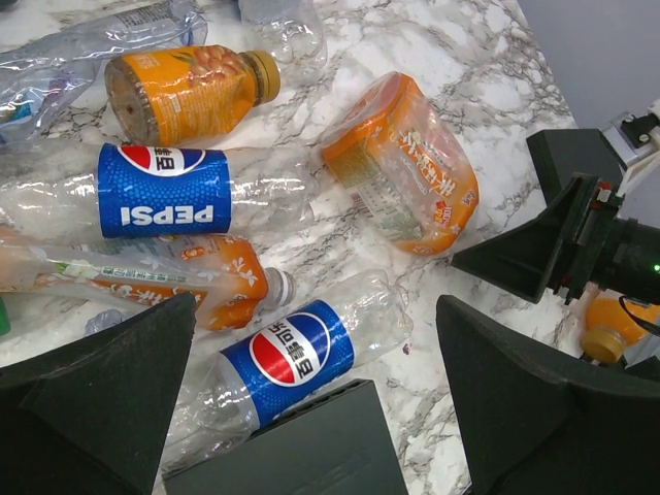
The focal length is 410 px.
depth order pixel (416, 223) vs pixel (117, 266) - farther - Pixel (416, 223)
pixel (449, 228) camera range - 350 mm
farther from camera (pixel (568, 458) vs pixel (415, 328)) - Pixel (415, 328)
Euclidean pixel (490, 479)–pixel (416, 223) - 254 mm
